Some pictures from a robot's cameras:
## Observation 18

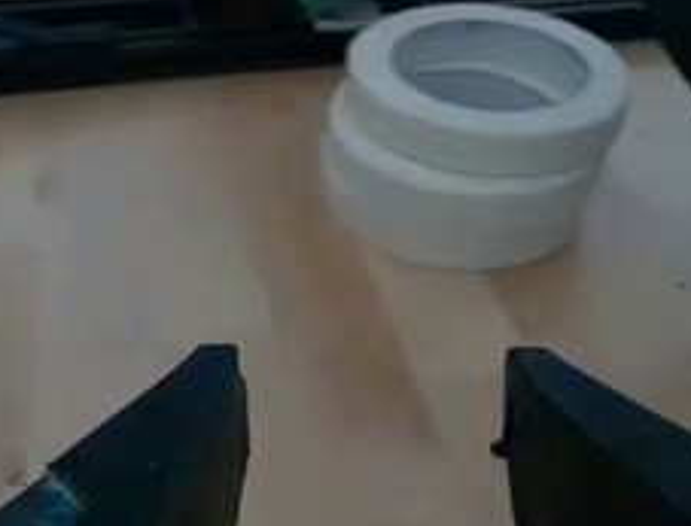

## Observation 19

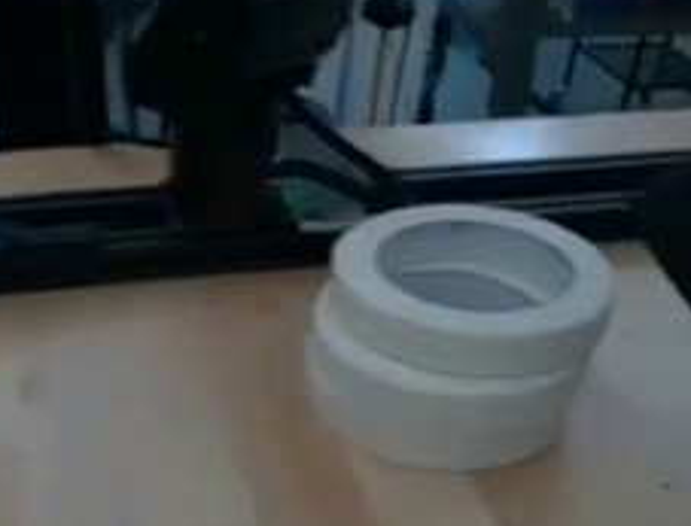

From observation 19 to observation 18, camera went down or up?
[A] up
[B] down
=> B
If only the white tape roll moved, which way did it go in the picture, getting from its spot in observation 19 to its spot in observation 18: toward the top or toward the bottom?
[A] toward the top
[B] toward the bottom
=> A
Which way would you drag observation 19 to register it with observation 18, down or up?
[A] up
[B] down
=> A
